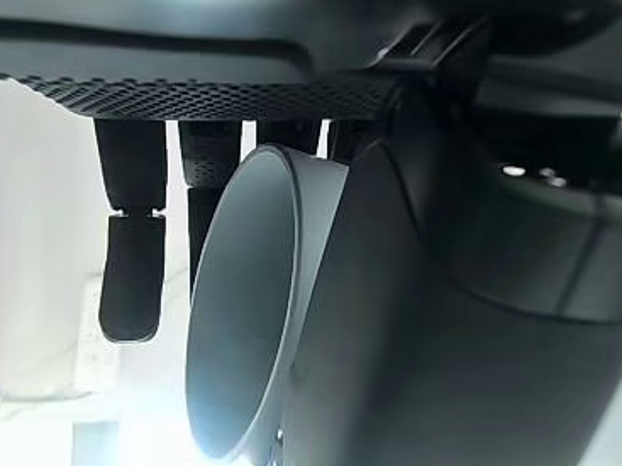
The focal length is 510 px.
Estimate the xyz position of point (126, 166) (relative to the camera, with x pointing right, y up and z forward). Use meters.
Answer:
(-0.053, 0.019, 0.142)

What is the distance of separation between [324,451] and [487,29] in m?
0.060

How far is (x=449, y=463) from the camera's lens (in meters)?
0.074

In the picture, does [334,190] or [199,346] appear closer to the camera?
[334,190]

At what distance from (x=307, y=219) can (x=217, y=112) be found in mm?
30

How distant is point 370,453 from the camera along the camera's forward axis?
0.073 meters

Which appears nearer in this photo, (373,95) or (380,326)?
(380,326)

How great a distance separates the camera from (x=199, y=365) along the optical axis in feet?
0.531

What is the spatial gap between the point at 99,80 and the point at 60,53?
1.5cm

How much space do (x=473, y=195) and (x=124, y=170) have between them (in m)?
0.112

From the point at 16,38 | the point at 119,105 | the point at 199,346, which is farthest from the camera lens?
the point at 199,346

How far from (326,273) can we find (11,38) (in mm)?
51

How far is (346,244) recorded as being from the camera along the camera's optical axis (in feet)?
0.239

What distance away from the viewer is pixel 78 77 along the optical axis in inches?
2.72

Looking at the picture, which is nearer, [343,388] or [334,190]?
[343,388]

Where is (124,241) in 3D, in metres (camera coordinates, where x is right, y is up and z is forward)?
(-0.057, -0.003, 0.151)

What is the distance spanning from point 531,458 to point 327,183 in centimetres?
6.3

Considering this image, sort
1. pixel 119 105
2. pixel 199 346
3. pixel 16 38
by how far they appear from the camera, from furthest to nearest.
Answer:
pixel 199 346 > pixel 119 105 > pixel 16 38

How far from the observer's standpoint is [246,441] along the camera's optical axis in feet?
0.354

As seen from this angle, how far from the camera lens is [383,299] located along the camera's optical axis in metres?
0.066

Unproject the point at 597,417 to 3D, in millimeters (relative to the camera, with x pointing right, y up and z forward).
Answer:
(33, -22, 66)

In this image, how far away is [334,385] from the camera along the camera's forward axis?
0.243ft

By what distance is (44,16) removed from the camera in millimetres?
51
